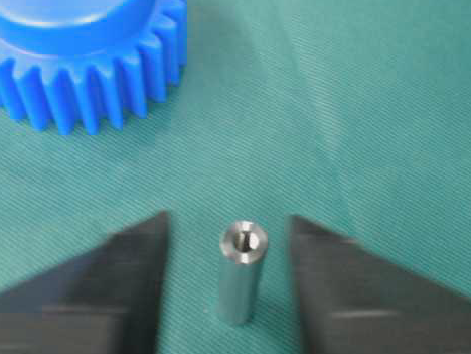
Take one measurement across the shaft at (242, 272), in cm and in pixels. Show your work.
True size ~ 1.1 cm
Endpoints: (220, 272), (261, 273)
Apparent size = sqrt((261 - 220)**2 + (273 - 272)**2) = 41 px
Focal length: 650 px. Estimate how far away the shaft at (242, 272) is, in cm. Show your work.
Depth = focal length * true size / apparent size = 650 * 1.1 / 41 = 17.4 cm
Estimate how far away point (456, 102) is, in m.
0.24
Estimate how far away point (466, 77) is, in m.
0.25
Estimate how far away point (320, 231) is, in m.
0.14
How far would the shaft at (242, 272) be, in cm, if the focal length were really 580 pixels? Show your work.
Depth = focal length * true size / apparent size = 580 * 1.1 / 41 = 15.6 cm
